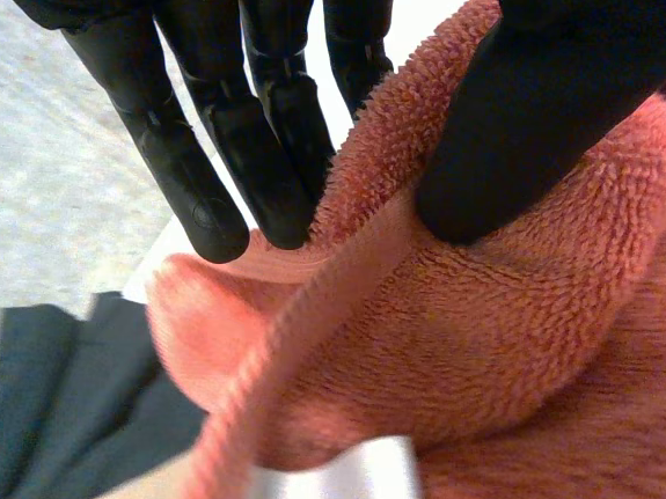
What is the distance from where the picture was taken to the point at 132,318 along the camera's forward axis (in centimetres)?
24.3

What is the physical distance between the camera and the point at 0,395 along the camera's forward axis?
8.90 inches

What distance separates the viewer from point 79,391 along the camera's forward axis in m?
0.22

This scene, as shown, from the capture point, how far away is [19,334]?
246 millimetres

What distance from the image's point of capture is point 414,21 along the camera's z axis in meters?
0.30

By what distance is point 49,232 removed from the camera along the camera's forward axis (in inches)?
17.84

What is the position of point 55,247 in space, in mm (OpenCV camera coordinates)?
(-278, -2, 455)

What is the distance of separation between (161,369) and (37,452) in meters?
0.06

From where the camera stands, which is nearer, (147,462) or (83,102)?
(147,462)

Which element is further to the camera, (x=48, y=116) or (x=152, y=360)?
(x=48, y=116)

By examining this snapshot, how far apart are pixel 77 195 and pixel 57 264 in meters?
0.07

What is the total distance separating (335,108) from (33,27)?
34.9 centimetres

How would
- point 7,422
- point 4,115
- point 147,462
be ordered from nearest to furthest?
point 147,462 < point 7,422 < point 4,115

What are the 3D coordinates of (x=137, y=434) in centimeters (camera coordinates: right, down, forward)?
(-8.0, 7.6, 18.6)

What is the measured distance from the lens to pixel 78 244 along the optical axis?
46.8cm

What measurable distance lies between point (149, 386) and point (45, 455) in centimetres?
4.8

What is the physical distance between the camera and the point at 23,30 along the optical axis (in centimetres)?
45.0

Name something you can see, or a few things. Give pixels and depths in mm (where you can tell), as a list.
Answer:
- dark cloth (60, 420): 209 mm
- orange towel (511, 351)
